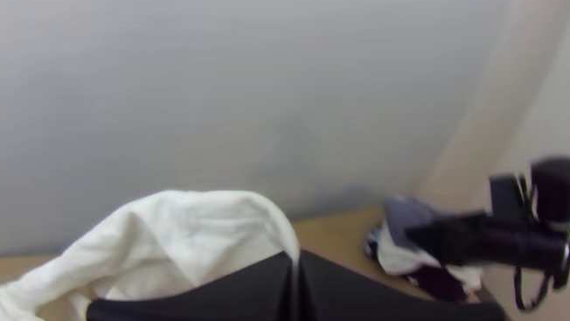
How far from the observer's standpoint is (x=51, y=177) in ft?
1.282

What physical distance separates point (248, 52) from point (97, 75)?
0.772ft

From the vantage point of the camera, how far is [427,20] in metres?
0.589

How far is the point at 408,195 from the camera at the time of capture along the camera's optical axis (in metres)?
1.074

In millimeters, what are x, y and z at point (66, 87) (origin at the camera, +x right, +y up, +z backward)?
(-309, 108, -336)

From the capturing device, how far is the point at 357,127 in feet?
2.286

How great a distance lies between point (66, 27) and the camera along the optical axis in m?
0.289

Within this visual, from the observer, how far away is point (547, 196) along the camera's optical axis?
0.710 ft

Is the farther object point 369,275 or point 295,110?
point 369,275

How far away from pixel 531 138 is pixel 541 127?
0.103m

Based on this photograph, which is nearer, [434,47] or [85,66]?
[85,66]

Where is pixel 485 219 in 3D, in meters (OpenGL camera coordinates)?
(0.223, -0.062, -0.278)

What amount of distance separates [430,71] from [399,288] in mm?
555

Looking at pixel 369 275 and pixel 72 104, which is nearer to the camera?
pixel 72 104

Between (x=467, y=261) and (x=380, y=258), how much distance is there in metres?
0.372

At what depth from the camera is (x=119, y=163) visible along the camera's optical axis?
1.490 ft

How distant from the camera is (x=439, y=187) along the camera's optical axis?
3.985ft
